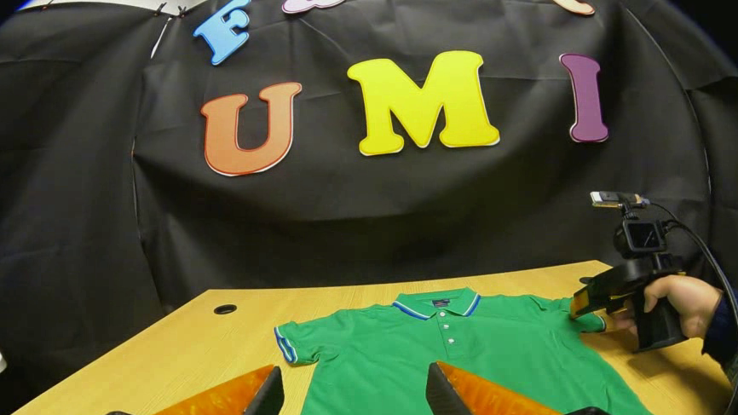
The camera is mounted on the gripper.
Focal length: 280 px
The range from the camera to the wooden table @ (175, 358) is 28 centimeters.
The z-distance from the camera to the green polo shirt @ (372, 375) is 27 centimeters.
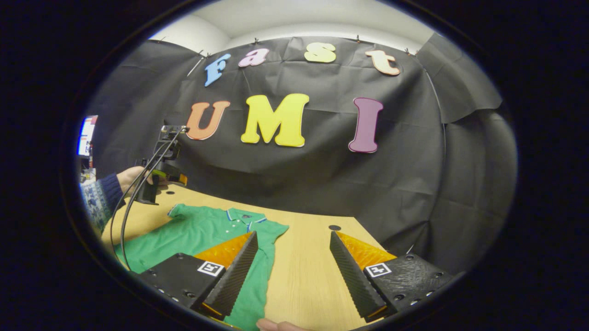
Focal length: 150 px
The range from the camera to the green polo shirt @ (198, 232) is 37 centimeters.
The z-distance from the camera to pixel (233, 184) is 78 centimeters.
